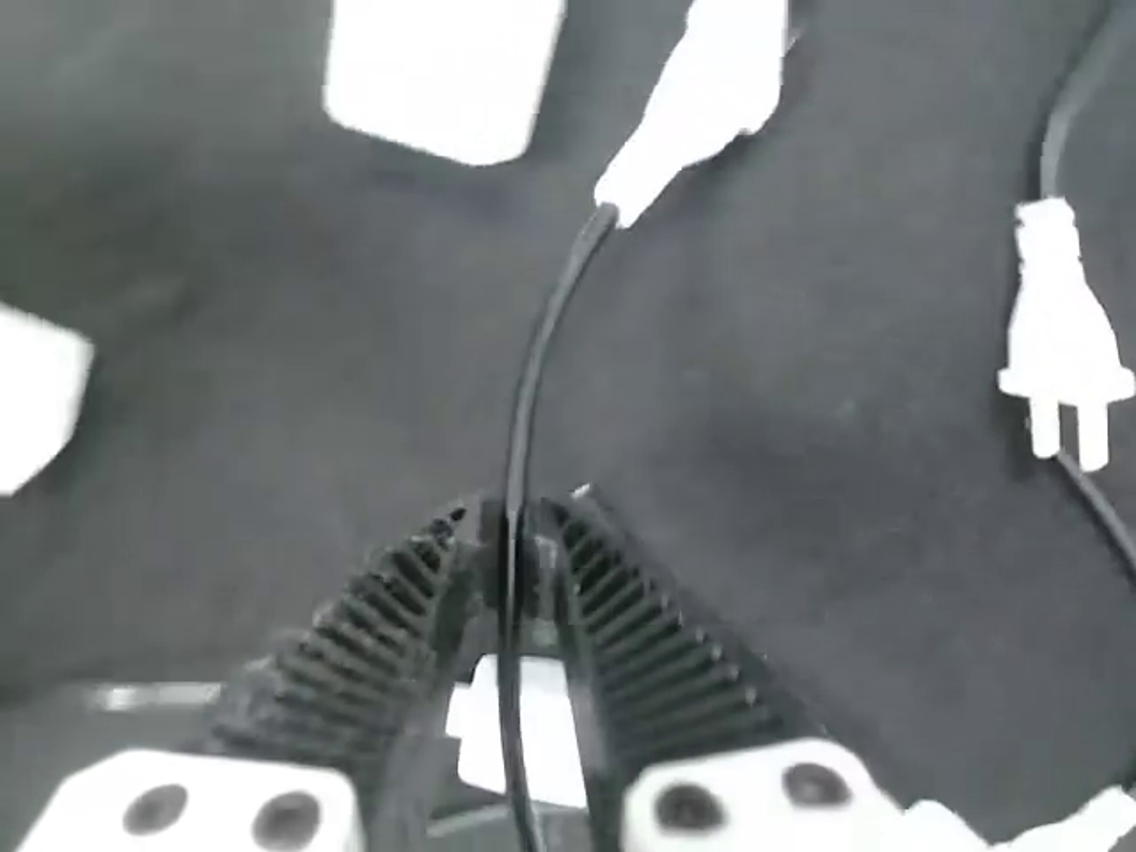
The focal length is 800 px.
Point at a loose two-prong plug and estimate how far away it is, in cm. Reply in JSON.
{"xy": [1067, 355], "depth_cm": 16.5}
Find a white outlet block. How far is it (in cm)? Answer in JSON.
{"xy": [446, 70], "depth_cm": 13.9}
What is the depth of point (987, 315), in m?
0.174
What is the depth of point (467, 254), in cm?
16.9
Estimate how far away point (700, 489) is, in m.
0.191
